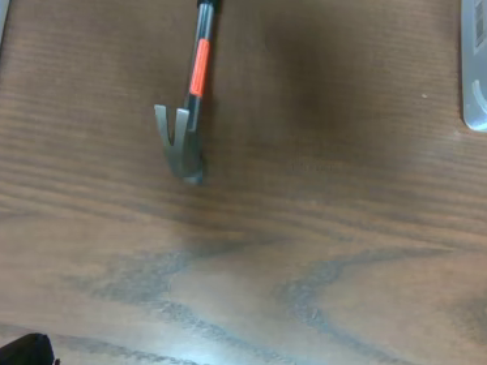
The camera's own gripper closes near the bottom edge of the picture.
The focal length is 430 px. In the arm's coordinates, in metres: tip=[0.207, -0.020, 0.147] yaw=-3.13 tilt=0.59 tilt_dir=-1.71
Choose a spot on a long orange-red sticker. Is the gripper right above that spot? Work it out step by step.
Long orange-red sticker: at (200, 71)
Going straight down, the gripper lands at: (261, 294)
Error right in the picture ~ -0.038 m
Error up in the picture ~ 0.124 m
Picture right, in the arm's axes = (cos(yaw), sin(yaw)) = (cos(-3.13), sin(-3.13)) = (-1.000, -0.012)
Picture up, in the arm's axes = (-sin(yaw), cos(yaw)) = (0.012, -1.000)
Move = error right * picture right + error up * picture up = -0.038 * (-1.000, -0.012) + 0.124 * (0.012, -1.000) = (0.039, -0.124) m
Goal = tip + move = (0.207, -0.020) + (0.039, -0.124) = (0.246, -0.144) m
Length of the move = sqrt(0.039**2 + (-0.124)**2) = 0.130 m
Lined up (within 0.02 m)? 0.130 >= 0.02, so no
